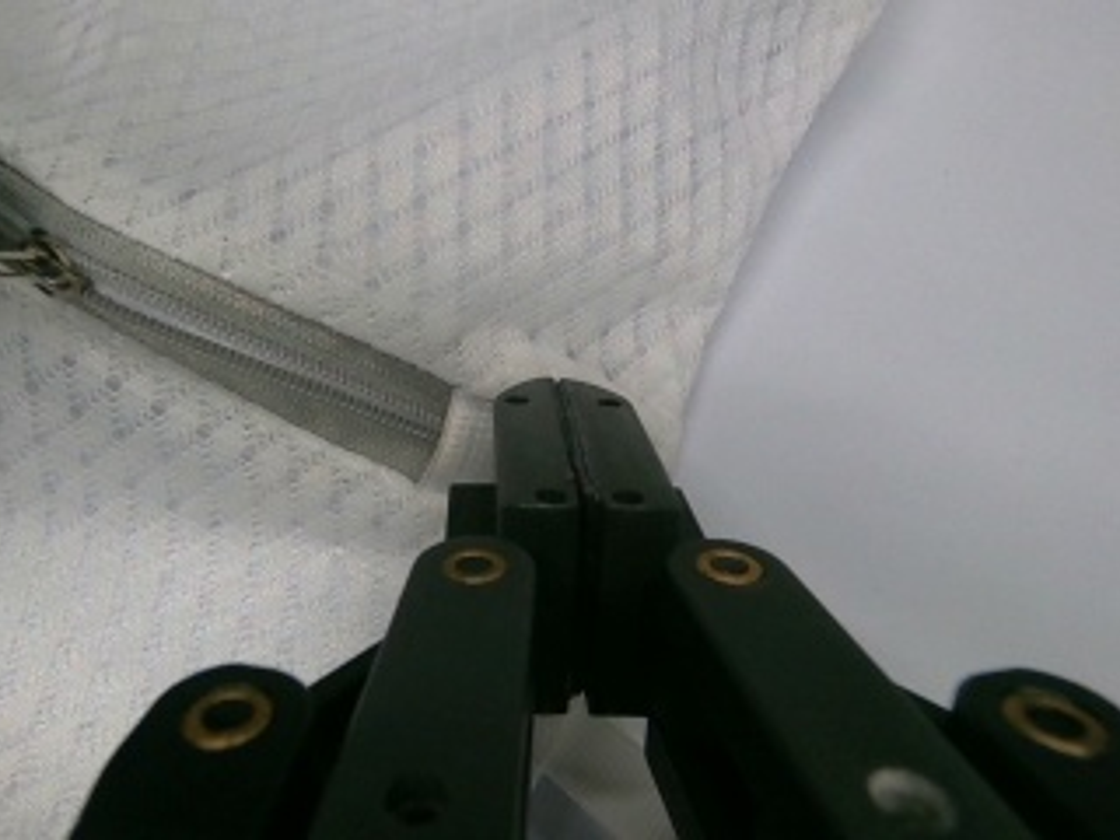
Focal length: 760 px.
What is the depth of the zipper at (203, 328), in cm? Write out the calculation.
Actual span ≈ 1.3 cm
Edges: (186, 363), (227, 282)
Span in pixels = sqrt((227 - 186)^2 + (363 - 282)^2) = 91 px
Distance = focal length * actual span / span in pixels = 760 * 1.3 / 91 = 10.9 cm
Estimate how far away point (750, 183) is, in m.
0.121
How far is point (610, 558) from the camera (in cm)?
7.2
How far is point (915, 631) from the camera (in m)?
0.112
